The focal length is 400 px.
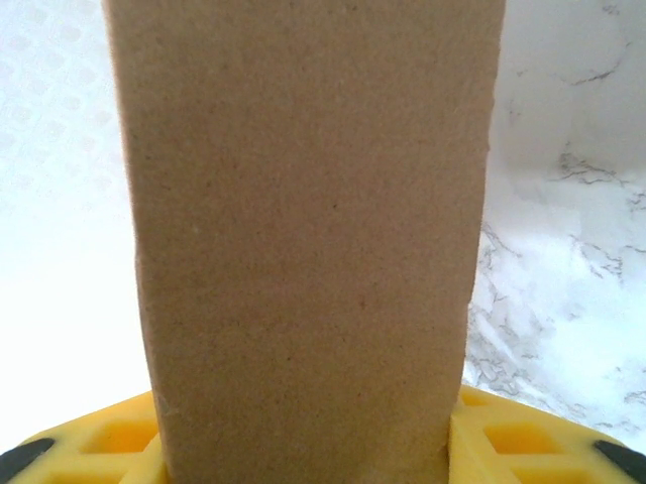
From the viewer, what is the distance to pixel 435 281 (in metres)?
0.062

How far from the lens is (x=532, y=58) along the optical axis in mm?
179

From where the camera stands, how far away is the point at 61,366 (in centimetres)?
69.0

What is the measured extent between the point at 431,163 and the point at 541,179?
16.9cm

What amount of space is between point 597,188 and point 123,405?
0.623 feet

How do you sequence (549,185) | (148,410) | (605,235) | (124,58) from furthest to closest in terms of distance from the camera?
1. (549,185)
2. (605,235)
3. (148,410)
4. (124,58)

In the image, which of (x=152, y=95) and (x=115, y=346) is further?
(x=115, y=346)

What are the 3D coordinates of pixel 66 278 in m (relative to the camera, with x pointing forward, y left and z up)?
(0.673, 0.439, -0.057)

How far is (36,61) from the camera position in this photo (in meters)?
0.620

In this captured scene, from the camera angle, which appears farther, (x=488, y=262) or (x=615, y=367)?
(x=488, y=262)

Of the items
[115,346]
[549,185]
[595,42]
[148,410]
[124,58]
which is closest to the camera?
[124,58]

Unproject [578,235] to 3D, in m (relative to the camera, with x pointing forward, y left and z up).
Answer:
(0.186, -0.121, 0.005)

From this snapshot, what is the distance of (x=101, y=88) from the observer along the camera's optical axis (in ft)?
2.128

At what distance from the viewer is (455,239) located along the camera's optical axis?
0.061m

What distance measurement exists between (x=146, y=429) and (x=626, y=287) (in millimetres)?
191

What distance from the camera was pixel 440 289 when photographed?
0.205 feet

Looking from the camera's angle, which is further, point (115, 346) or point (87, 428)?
point (115, 346)

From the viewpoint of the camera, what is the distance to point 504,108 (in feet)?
0.676

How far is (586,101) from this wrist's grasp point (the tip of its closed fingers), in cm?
15.8

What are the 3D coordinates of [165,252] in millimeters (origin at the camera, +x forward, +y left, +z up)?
(54, 21, -1)

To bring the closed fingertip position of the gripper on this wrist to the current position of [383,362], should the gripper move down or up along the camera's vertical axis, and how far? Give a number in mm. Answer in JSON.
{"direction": "up", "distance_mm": 17}

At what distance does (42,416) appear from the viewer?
69.5 centimetres

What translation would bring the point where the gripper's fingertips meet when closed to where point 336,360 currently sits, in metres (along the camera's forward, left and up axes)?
(-0.031, -0.002, 0.018)

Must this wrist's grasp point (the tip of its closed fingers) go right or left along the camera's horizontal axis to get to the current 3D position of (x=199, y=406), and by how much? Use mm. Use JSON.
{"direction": "left", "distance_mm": 19}

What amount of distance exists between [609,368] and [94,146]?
0.734m

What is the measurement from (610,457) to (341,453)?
4.0 cm

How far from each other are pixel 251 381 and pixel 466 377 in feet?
1.104
